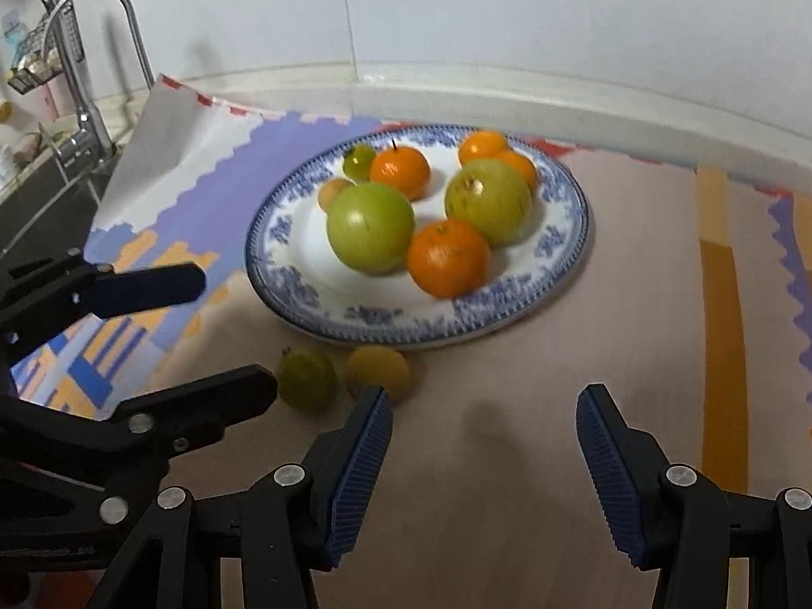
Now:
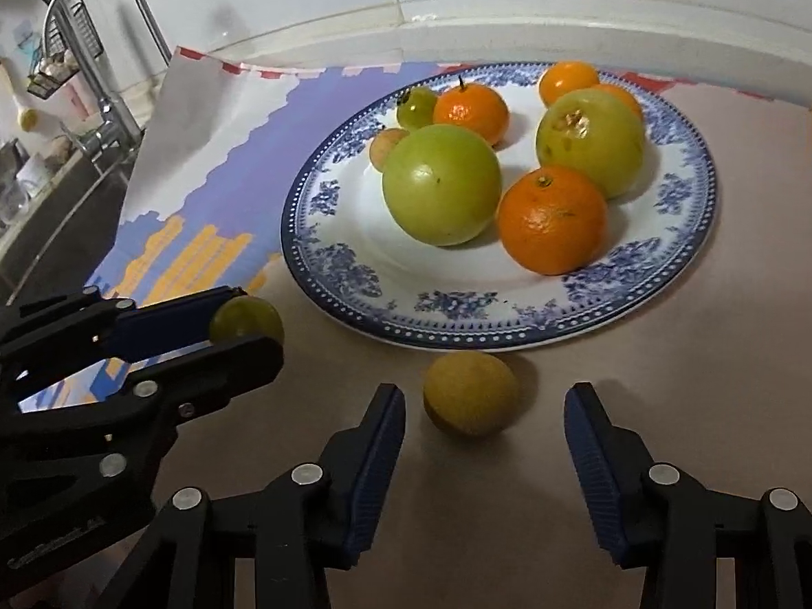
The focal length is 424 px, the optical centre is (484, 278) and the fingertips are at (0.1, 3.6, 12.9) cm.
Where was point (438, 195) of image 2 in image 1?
[366, 236]
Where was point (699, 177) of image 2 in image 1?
[574, 229]
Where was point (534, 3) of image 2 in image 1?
[468, 75]
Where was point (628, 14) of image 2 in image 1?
[544, 89]
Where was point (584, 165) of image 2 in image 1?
[475, 219]
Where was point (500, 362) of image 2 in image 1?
[401, 357]
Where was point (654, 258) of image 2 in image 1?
[523, 289]
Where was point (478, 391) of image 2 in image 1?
[381, 373]
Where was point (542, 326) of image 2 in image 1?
[433, 333]
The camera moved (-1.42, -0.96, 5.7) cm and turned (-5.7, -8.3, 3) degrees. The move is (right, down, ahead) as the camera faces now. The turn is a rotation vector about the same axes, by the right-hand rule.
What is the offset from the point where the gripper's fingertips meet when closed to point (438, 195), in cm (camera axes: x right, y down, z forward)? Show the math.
Match in image 1: (366, 236)
Lens distortion: too large to triangulate
Estimated depth ≈ 15.7 cm
Right of the camera = (x - centre x) · depth / focal length = (438 - 484) · 15.7 / 424 = -1.7 cm
Down from the camera = (y - centre y) · depth / focal length = (195 - 278) · 15.7 / 424 = -3.1 cm
Offset = (right, down, depth) - fingertips = (-1.7, -3.1, 15.7) - (0.1, 3.6, 12.9) = (-1.8, -6.7, 2.8) cm
Between the fingers? no
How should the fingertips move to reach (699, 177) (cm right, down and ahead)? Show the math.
Match in image 1: (574, 229)
Lens distortion: too large to triangulate
Estimated depth ≈ 17.5 cm
Right of the camera ≈ 10.0 cm
Down from the camera ≈ -4.7 cm
Offset = (right, down, depth) - fingertips = (10.0, -4.7, 17.5) - (0.1, 3.6, 12.9) = (9.9, -8.3, 4.6) cm
Between the fingers? no
